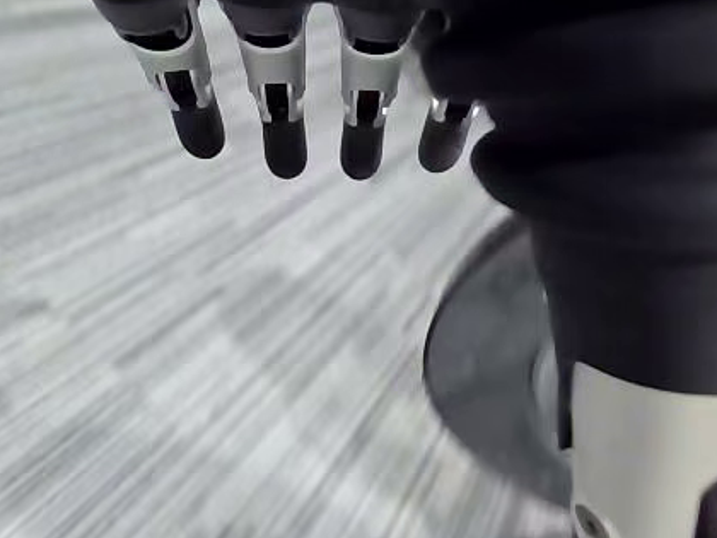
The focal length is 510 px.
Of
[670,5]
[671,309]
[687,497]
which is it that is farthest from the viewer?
[687,497]

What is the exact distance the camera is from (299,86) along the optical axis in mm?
159

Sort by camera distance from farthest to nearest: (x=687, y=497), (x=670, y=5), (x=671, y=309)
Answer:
(x=687, y=497)
(x=671, y=309)
(x=670, y=5)

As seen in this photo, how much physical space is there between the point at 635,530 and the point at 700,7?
0.15 metres

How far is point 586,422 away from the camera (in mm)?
131

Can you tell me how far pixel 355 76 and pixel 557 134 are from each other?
3.40 inches

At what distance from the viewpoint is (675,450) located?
0.395ft

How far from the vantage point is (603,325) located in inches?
3.82

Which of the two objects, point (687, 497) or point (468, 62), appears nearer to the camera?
point (468, 62)

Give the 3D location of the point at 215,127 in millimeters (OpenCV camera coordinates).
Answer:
(-49, -49, 176)

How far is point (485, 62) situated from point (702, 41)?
2.4 centimetres

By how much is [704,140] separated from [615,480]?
11.3 centimetres

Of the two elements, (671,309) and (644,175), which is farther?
(671,309)

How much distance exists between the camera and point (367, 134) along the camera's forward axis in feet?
0.58

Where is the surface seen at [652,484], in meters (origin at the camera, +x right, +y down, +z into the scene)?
(0.076, 0.055, 0.132)

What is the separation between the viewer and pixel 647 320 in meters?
0.09

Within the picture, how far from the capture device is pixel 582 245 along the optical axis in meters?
0.08

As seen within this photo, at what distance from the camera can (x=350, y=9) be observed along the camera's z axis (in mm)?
94

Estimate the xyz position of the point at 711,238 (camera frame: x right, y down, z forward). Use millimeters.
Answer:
(45, -4, 64)

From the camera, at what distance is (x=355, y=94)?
0.503 feet

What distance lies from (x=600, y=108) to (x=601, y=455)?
0.11 m

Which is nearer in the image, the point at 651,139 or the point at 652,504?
the point at 651,139
